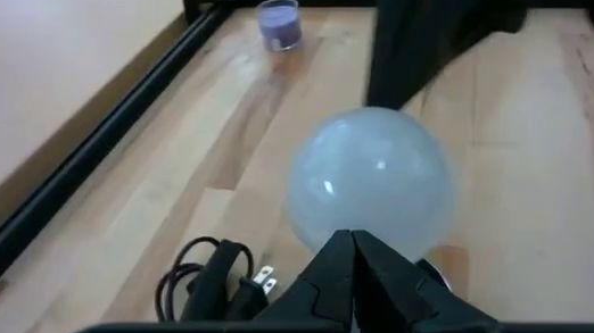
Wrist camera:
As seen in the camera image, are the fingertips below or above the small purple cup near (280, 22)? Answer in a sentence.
In the camera image, the fingertips are below the small purple cup near (280, 22).
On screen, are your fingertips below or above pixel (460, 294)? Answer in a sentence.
The fingertips appear above pixel (460, 294) in the shot.
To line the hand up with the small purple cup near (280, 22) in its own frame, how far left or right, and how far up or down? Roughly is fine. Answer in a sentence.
In the gripper's own frame, pointing the fingers straight at the small purple cup near (280, 22) calls for a shift of 6 cm left and 8 cm up.
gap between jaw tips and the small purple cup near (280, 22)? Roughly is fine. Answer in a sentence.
The Euclidean distance from the gripper fingertips to the small purple cup near (280, 22) is 38 cm.
